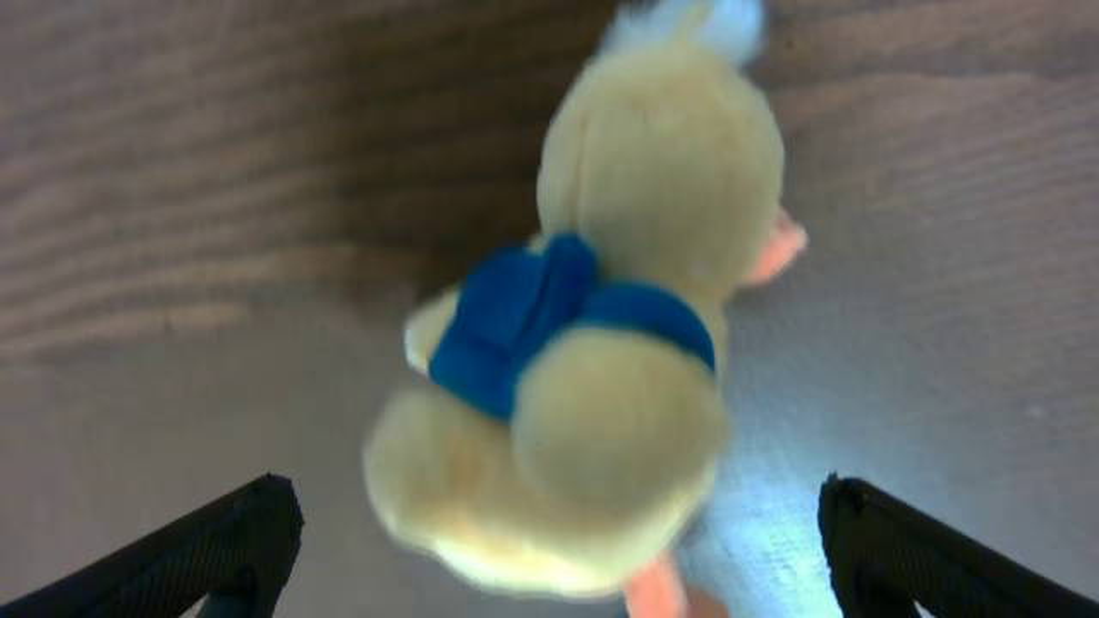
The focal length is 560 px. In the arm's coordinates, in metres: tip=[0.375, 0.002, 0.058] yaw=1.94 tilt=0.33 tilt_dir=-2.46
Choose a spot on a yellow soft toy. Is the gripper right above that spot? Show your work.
Yellow soft toy: at (540, 462)
Spot straight below the gripper: (549, 504)
Error right in the image ≈ 0.000 m
Error up in the image ≈ 0.013 m
Image right, in the arm's axes = (cos(yaw), sin(yaw)) = (cos(1.94), sin(1.94)) = (-0.361, 0.933)
Image up, in the arm's axes = (-sin(yaw), cos(yaw)) = (-0.933, -0.361)
Move = error right * image right + error up * image up = 0.000 * (-0.361, 0.933) + 0.013 * (-0.933, -0.361) = (-0.012, -0.005) m
Goal = tip + move = (0.375, 0.002) + (-0.012, -0.005) = (0.363, -0.003) m
Length of the move = sqrt((-0.012)^2 + (-0.005)^2) = 0.013 m
Lined up (within 0.02 m)? 0.013 < 0.02, so yes
